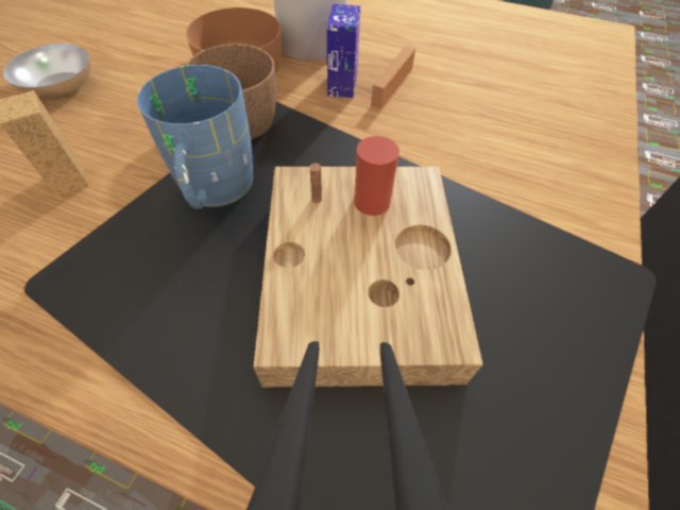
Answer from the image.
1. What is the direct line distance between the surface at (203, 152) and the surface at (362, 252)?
0.18 metres
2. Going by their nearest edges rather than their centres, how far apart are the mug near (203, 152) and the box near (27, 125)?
0.10 metres
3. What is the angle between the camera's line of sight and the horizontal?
55°
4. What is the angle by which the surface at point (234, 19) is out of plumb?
4°
